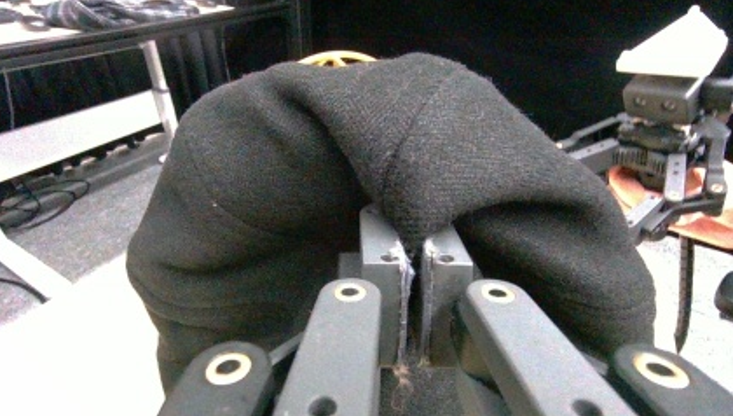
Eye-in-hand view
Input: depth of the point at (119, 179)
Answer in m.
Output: 1.819 meters
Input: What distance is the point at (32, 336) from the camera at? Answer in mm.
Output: 376 millimeters
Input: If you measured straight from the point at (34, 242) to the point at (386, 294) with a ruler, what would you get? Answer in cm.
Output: 187.1 centimeters
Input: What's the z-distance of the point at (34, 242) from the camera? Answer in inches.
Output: 56.8 inches
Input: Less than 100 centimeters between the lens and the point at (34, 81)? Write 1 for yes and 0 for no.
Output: 0
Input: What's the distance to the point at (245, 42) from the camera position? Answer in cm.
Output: 161.2 centimeters
